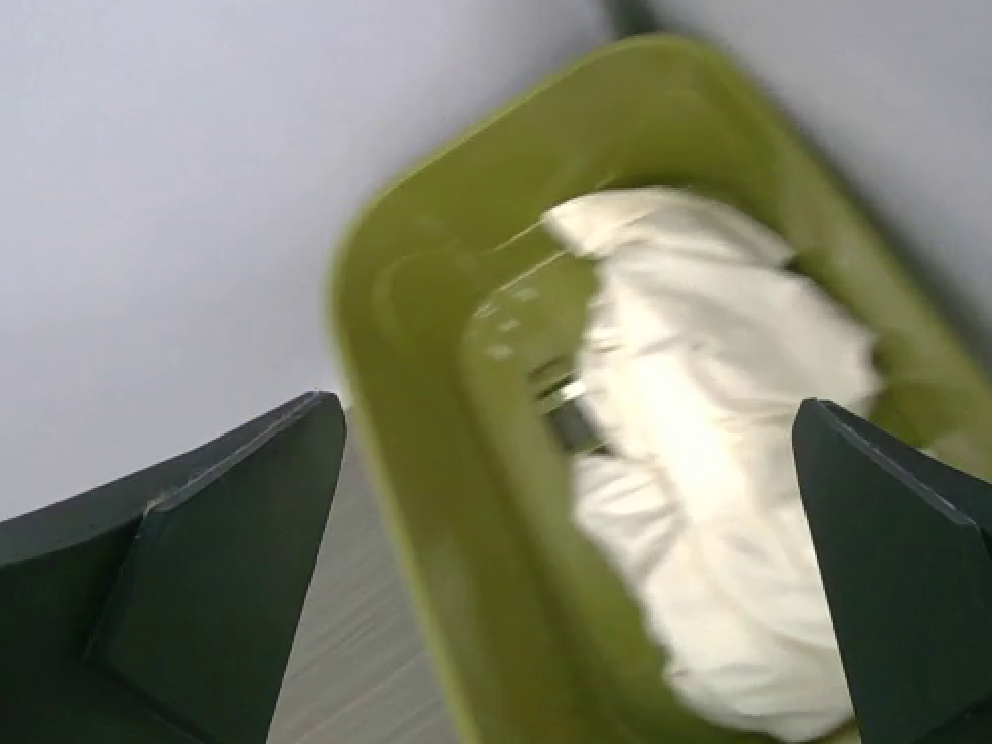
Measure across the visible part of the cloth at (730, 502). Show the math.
Physical size: about 32.2 cm
Edges: (701, 198), (753, 728)
Apparent size = sqrt((753 - 701)^2 + (728 - 198)^2) = 533 px
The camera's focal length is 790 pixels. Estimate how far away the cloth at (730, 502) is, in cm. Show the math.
Distance from the camera = focal length * physical size / apparent size = 790 * 32.2 / 533 = 47.7 cm
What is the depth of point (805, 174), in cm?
41.1
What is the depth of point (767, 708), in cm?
40.6
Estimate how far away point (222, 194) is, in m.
0.452
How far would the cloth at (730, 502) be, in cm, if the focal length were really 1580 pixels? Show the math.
Distance from the camera = focal length * physical size / apparent size = 1580 * 32.2 / 533 = 95.5 cm
